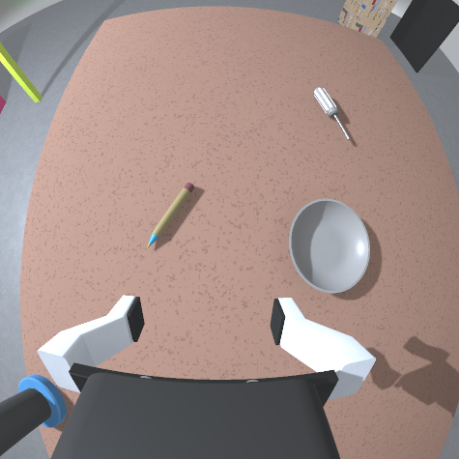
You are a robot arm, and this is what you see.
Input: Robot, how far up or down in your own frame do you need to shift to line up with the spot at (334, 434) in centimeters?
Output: Down: 27.6 cm.
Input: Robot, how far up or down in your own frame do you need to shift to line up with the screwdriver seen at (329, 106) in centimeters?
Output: Up: 18.5 cm.
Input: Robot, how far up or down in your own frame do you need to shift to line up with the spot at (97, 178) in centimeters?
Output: Up: 6.4 cm.
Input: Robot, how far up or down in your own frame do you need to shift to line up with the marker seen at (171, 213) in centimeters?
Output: Up: 1.7 cm.
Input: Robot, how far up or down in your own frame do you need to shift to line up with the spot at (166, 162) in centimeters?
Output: Up: 7.9 cm.
